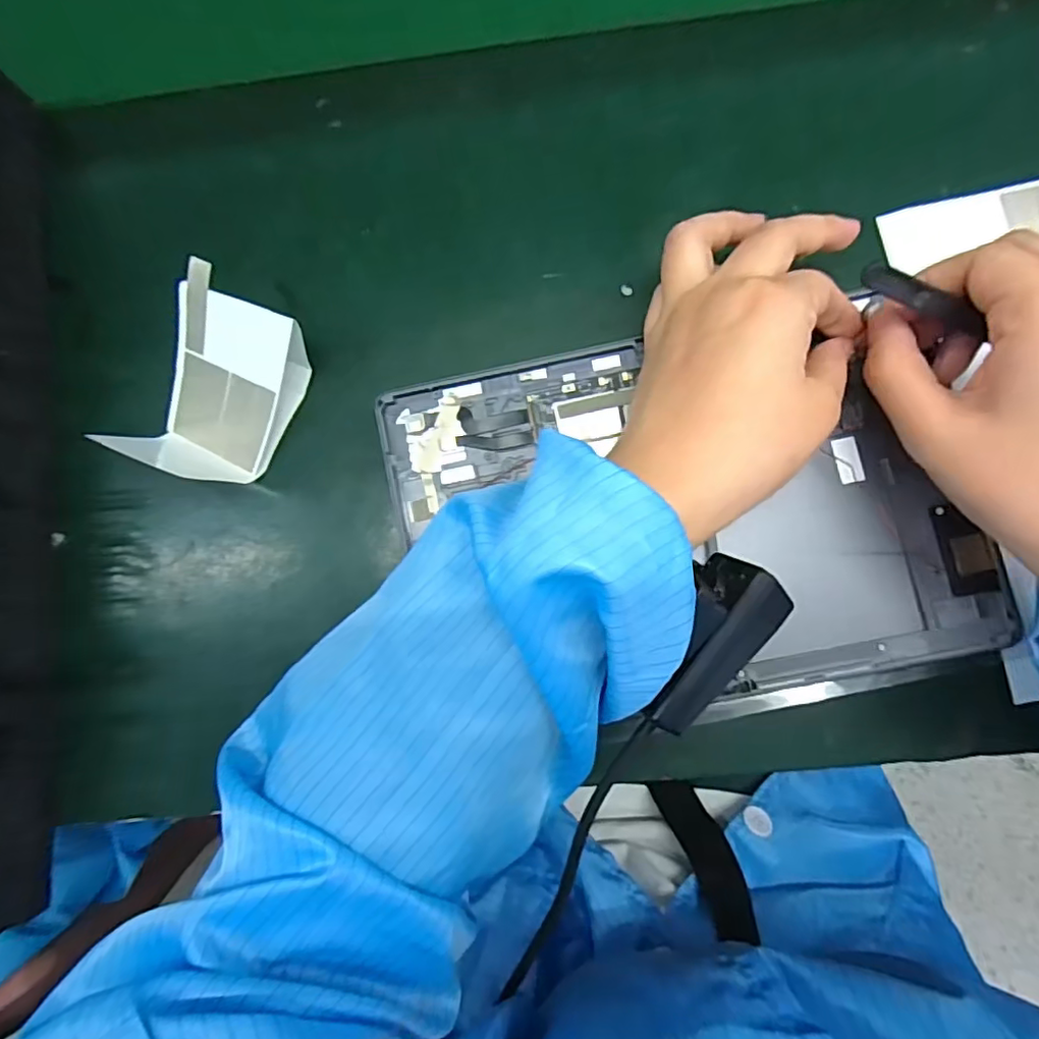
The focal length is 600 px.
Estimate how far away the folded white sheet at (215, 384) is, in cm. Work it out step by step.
Opposite edges: (263, 306), (166, 473)
Actual size: about 9.6 cm
Apparent size = sqrt((263 - 166)^2 + (473 - 306)^2) = 193 px
Distance = focal length * actual size / apparent size = 600 * 9.6 / 193 = 29.8 cm
